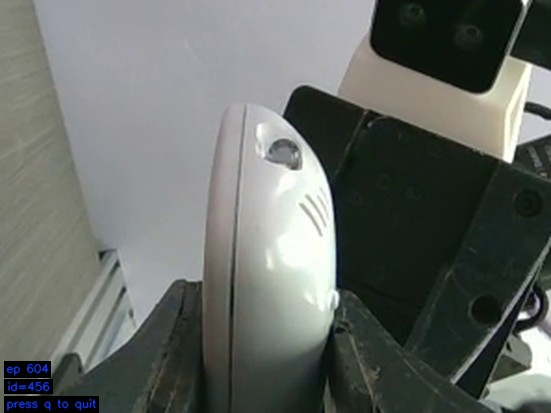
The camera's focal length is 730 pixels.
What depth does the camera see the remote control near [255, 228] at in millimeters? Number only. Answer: 101
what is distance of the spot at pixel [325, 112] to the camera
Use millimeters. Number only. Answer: 213
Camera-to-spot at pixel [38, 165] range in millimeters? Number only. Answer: 603
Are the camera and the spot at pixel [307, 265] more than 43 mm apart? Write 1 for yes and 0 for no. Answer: 1
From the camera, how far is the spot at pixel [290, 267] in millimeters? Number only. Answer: 102
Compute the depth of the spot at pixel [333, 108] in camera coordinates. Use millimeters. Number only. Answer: 213
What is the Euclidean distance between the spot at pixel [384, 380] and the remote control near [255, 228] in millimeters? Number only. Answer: 27
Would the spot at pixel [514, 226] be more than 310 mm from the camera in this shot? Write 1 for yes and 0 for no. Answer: 0
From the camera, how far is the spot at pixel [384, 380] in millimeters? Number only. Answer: 93
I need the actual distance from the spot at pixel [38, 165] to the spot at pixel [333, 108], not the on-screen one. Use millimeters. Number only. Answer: 445
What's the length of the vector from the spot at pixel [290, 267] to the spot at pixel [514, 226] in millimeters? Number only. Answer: 114
